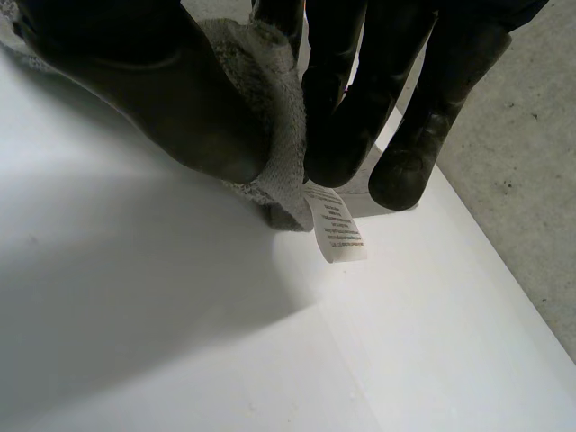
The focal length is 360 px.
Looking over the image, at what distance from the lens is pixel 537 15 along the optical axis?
566 millimetres

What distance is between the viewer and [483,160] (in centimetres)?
62.3

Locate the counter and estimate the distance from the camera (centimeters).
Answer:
(180, 343), 13.2 centimeters

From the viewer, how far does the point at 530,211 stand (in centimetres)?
58.4

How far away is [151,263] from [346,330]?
11.7 cm

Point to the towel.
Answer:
(269,127)

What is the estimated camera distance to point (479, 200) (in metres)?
0.63

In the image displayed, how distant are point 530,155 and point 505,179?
0.172 ft

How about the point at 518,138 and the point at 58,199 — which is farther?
the point at 518,138

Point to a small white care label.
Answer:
(337, 226)

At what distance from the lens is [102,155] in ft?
0.52

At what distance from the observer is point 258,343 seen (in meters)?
0.16

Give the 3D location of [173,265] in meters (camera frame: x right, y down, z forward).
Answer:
(-0.047, 0.022, 0.149)

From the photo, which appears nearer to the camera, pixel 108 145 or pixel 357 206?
pixel 108 145

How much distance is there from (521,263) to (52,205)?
67.9 cm

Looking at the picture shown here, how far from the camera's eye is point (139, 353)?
12.0 cm

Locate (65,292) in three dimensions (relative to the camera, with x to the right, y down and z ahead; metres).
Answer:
(-0.072, 0.026, 0.116)

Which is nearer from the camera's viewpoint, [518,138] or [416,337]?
[416,337]

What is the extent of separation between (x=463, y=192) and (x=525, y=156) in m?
0.11

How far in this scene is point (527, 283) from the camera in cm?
59.1
